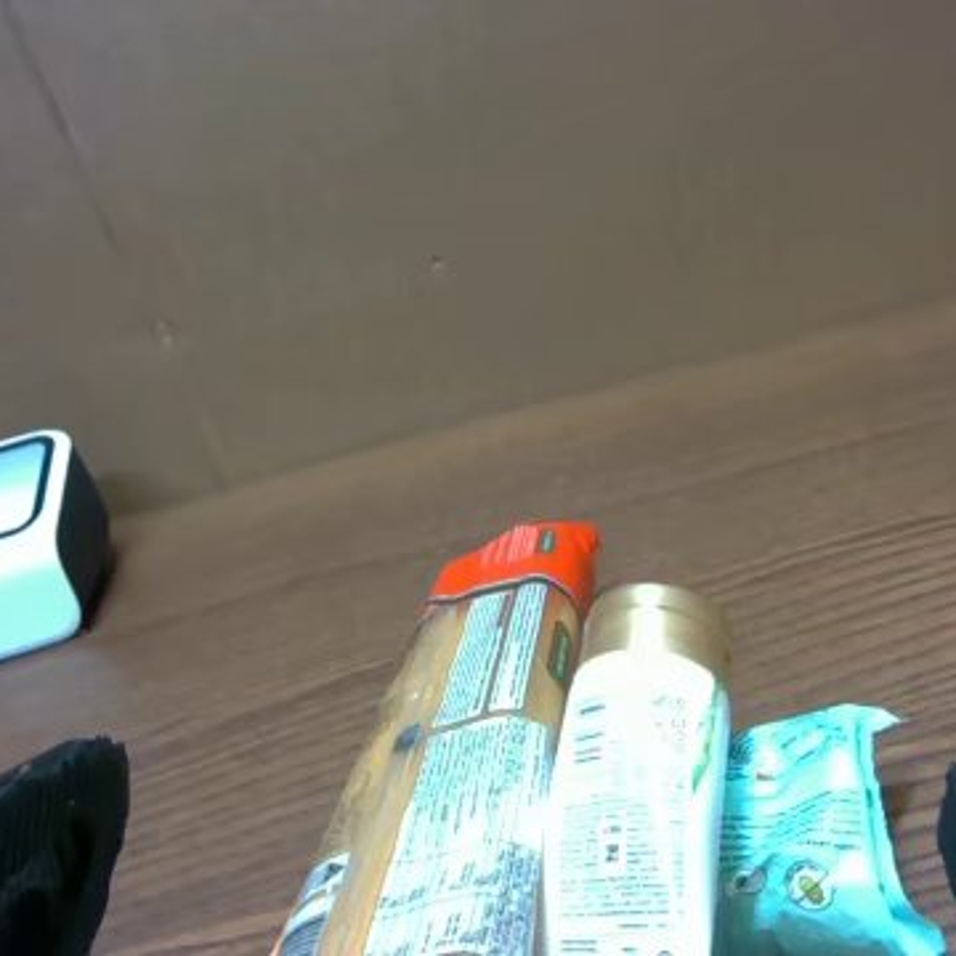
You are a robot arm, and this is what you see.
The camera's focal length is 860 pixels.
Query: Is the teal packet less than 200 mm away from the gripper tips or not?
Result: yes
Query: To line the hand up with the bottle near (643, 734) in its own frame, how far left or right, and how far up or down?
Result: right: 29 mm, then down: 91 mm
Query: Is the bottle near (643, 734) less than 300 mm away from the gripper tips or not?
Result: yes
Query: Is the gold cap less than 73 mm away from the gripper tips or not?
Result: no
